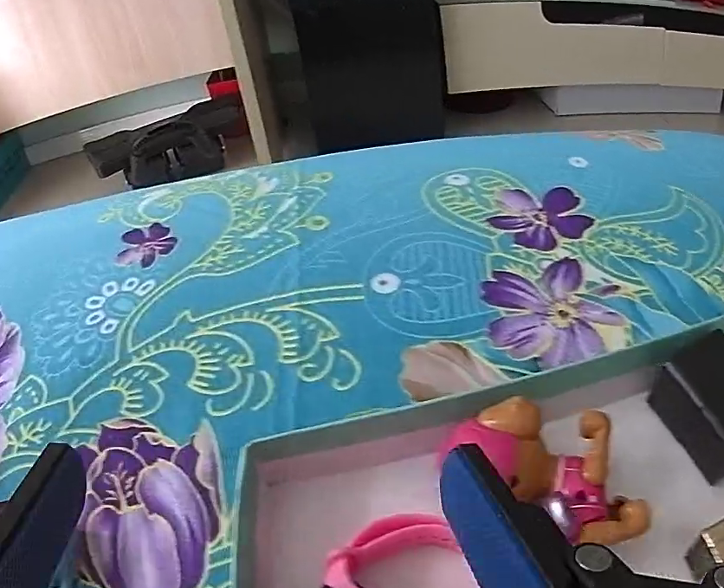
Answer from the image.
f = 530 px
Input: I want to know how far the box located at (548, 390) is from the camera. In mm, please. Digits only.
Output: 198
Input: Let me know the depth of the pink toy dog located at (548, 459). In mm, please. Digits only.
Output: 169
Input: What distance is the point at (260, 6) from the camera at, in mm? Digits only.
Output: 1217
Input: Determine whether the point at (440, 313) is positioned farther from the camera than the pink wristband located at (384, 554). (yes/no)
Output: yes
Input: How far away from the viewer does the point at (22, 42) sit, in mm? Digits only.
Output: 1101
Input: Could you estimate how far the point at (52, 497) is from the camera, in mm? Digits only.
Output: 84
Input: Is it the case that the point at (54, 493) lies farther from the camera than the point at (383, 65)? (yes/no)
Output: no
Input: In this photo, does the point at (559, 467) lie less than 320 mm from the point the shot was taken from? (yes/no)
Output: yes
